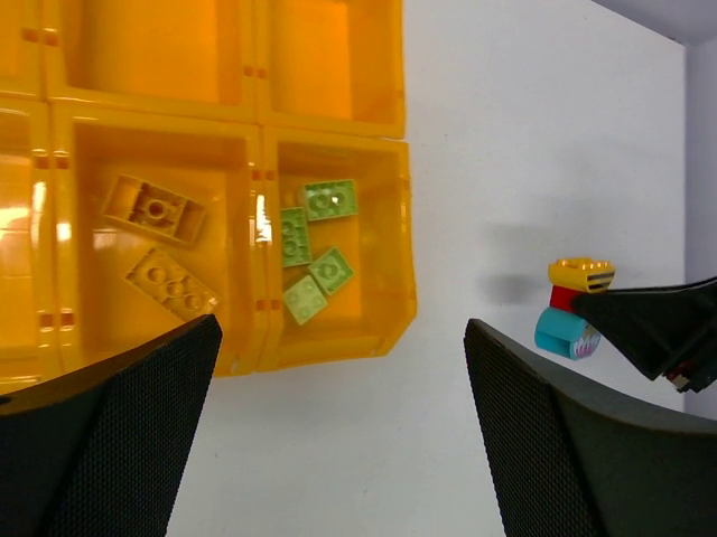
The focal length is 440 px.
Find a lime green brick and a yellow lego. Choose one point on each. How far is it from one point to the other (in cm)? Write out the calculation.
Lime green brick: pixel (305, 301), depth ≈ 37.0 cm
Yellow lego: pixel (586, 274), depth ≈ 35.3 cm
Offset across the image ≈ 23.1 cm
Depth offset = 37.0 − 35.3 = 1.7 cm
Straight-line distance = √(offset across the image² + depth offset²) = √(23.1² + 1.7²) = 23.2 cm
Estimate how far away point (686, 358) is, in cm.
29.9
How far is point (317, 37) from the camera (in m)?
0.399
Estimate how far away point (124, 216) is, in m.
0.302
